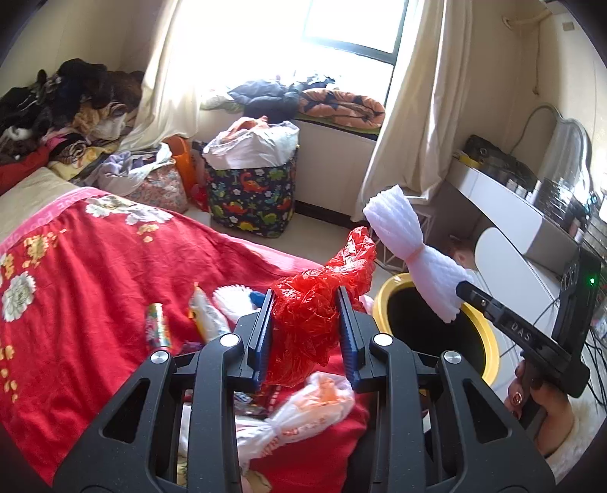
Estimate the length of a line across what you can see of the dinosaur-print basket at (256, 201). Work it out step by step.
Real size ≈ 49.3 cm
Edge pixels: (209, 205), (294, 192)
Size in pixels = √((294 − 209)² + (205 − 192)²) = 86 px
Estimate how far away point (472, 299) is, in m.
0.18
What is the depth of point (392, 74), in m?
1.53
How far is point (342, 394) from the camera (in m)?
0.18
